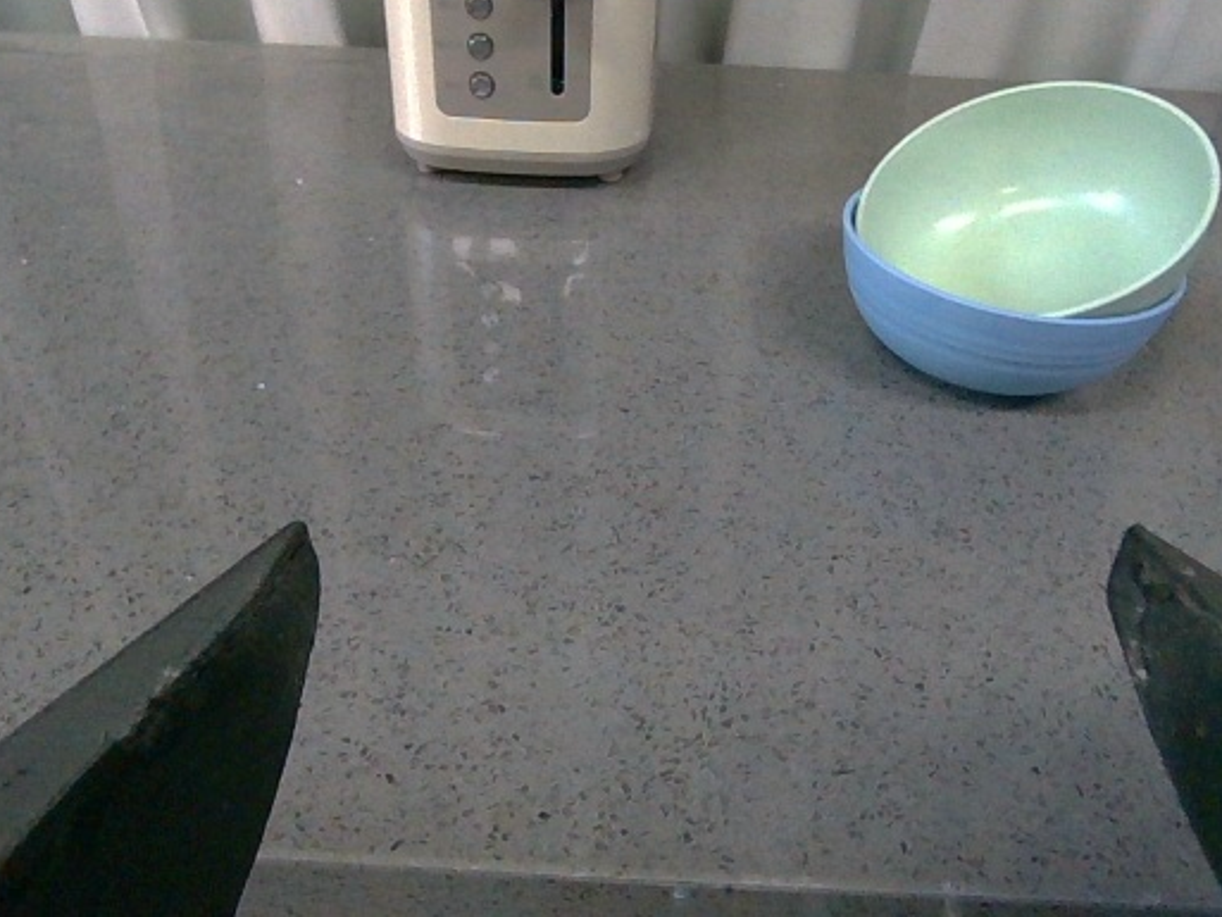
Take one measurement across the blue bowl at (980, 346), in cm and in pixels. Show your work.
Real size: about 11.4 cm
Edges: (848, 274), (1136, 351)
Size in the image = sqrt((1136 - 848)^2 + (351 - 274)^2) = 298 px
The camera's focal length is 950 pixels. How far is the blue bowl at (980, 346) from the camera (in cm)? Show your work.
Distance = focal length * real size / size in the image = 950 * 11.4 / 298 = 36.3 cm
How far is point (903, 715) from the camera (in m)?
0.260
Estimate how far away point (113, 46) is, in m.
0.795
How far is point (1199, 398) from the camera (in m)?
0.398
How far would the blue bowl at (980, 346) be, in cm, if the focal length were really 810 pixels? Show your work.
Distance = focal length * real size / size in the image = 810 * 11.4 / 298 = 31.0 cm
